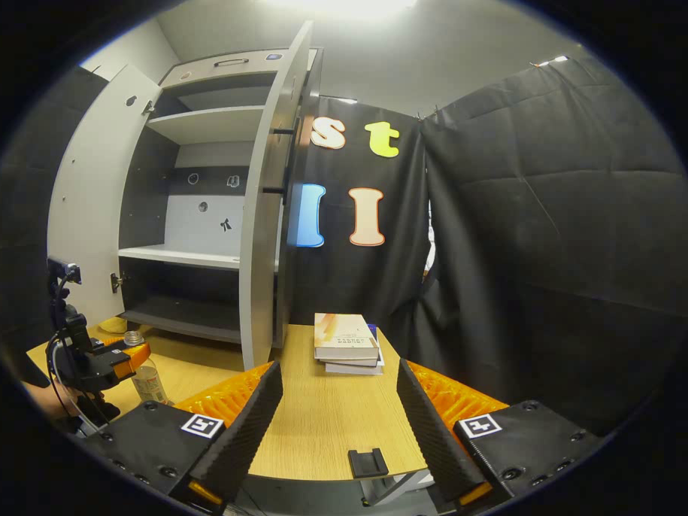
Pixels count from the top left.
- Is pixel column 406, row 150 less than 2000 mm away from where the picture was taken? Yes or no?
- yes
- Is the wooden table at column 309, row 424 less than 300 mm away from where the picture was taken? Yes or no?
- no
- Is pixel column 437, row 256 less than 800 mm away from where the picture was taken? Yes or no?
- no
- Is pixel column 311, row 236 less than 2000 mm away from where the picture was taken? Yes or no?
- yes
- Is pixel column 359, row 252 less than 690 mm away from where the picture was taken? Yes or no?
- no
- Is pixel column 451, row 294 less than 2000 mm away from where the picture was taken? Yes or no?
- yes
